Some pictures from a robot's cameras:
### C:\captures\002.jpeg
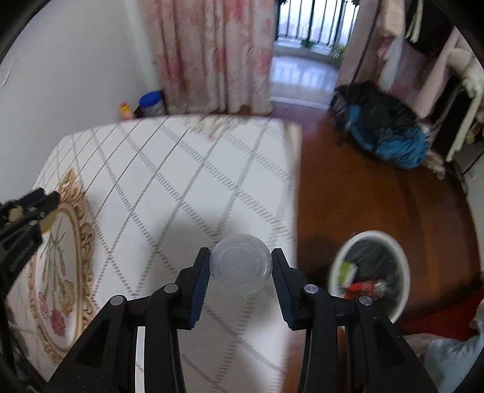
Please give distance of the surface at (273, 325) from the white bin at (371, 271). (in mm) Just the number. 437
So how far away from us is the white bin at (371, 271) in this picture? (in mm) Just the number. 416
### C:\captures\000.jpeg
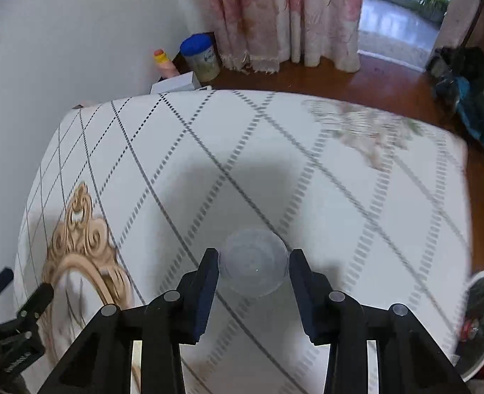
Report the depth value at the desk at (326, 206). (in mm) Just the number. 145
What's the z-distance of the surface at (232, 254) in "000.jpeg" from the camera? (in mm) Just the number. 137
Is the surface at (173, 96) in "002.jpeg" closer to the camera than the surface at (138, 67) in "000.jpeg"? Nope.
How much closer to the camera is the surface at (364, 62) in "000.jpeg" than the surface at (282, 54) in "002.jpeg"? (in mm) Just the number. 896
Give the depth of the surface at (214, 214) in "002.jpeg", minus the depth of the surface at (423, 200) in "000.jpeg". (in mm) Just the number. 80
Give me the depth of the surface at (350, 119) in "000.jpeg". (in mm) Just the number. 163
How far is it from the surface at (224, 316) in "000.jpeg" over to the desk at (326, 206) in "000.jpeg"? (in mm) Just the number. 104
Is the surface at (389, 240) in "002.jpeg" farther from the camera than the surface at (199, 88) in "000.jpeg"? Nope.
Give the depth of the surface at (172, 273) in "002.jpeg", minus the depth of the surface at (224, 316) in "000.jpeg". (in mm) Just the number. 44
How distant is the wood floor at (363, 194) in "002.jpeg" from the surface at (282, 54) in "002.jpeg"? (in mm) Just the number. 1937
